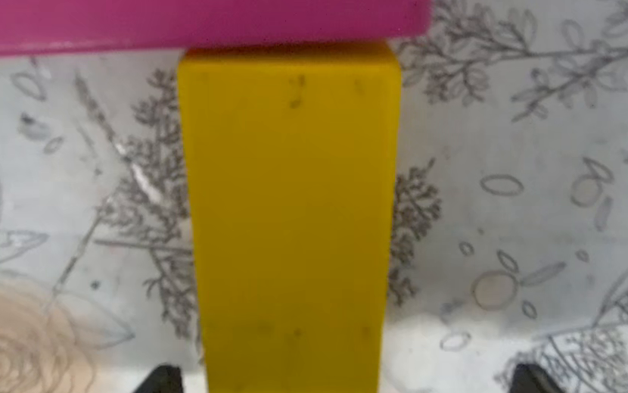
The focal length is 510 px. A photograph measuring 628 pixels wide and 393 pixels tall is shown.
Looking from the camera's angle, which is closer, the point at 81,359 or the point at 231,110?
the point at 231,110

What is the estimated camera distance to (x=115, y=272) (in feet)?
0.325

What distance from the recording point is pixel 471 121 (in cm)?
8.6

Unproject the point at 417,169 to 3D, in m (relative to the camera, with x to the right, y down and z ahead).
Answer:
(0.019, -0.005, 0.090)

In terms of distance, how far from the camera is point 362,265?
0.081 metres

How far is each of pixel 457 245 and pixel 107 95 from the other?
0.067 metres

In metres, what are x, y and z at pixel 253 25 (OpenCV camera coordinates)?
(-0.008, -0.021, 0.063)

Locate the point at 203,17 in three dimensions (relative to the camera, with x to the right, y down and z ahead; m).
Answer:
(-0.014, -0.021, 0.063)

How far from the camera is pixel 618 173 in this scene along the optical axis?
9.2 centimetres

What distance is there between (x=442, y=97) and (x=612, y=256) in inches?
1.95

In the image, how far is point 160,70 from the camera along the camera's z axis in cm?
8.0

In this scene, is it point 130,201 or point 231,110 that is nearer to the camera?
point 231,110

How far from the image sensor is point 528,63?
3.18 inches

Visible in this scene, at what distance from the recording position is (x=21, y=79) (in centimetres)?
8.1

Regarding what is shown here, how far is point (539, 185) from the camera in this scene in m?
0.093

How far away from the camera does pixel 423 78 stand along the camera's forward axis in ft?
0.269

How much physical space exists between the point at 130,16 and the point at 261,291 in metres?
0.042

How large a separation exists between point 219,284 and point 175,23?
0.038 metres

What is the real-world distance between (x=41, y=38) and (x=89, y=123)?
0.88 inches

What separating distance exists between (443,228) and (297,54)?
0.150ft

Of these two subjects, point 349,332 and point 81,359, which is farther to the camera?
point 81,359
